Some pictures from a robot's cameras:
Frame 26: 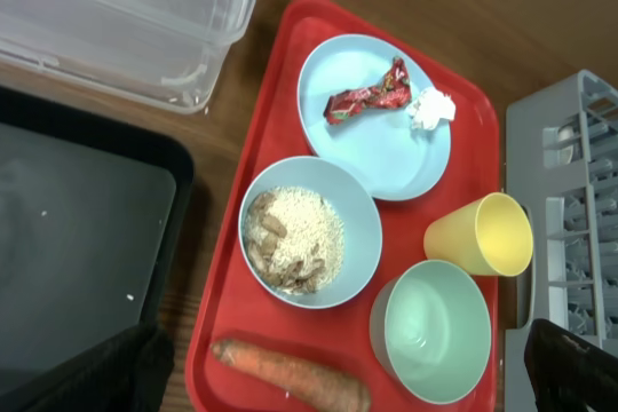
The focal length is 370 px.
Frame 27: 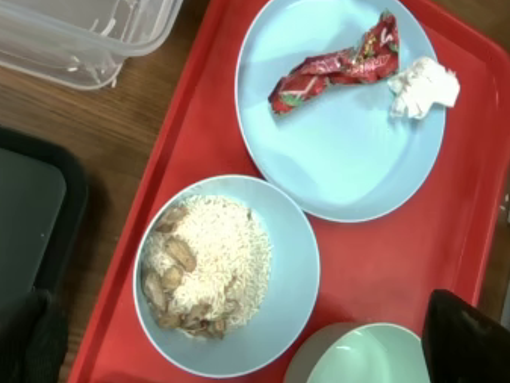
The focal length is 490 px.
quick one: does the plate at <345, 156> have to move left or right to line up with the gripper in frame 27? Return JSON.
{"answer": "left"}
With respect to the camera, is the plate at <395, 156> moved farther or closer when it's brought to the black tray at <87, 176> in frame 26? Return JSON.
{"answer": "closer"}
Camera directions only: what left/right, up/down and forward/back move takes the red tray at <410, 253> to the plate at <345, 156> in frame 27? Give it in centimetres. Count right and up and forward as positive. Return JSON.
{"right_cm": -5.9, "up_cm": 8.1, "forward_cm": -2.3}
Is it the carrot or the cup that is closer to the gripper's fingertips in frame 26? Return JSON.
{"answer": "carrot"}
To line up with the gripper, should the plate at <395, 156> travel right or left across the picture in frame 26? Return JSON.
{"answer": "left"}
